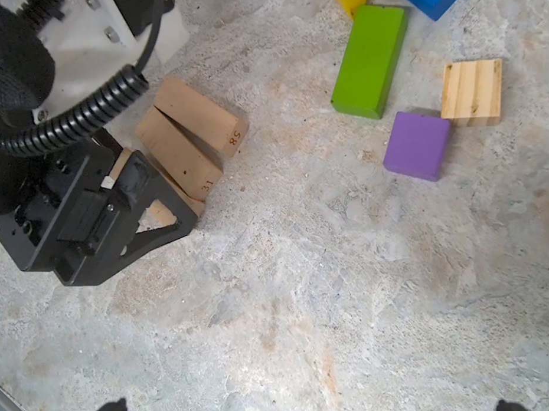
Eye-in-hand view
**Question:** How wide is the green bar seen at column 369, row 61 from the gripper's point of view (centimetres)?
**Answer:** About 3.2 centimetres

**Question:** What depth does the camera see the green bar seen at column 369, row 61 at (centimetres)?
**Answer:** About 23.5 centimetres

